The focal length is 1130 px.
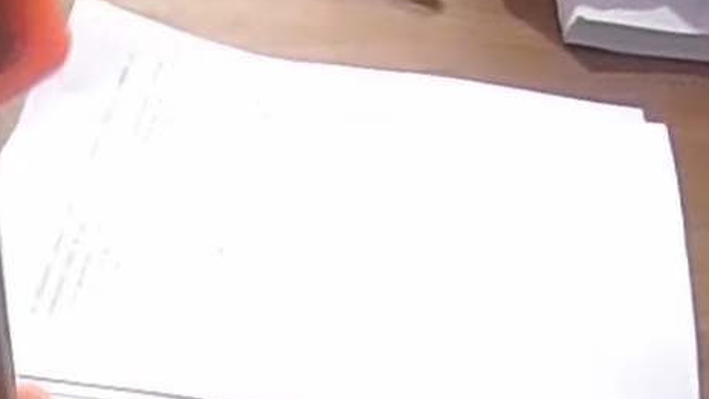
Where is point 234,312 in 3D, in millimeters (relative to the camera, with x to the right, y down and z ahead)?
(-53, 50, 494)

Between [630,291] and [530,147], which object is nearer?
[630,291]

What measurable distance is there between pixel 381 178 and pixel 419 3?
19.7 cm

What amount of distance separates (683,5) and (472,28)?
0.421 ft

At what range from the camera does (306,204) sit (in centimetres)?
54.0

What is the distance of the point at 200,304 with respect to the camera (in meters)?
0.492

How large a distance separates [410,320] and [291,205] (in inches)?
3.25

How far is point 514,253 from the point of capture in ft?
1.733

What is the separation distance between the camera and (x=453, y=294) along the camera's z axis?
511 millimetres

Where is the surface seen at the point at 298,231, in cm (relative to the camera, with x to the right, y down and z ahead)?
(-2.6, 1.5, 52.7)

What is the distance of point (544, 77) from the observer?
0.654 meters

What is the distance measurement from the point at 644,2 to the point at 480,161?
20.0 cm

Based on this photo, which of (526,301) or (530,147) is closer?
(526,301)

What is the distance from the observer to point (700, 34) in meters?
0.680

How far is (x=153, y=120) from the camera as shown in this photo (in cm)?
54.5

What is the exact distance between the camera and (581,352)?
1.592 ft

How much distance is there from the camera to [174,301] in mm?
489

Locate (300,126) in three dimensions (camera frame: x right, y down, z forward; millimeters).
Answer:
(-28, -37, 571)

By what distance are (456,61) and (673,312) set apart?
0.757 ft

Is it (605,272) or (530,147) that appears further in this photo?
(530,147)

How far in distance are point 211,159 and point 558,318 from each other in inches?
7.03
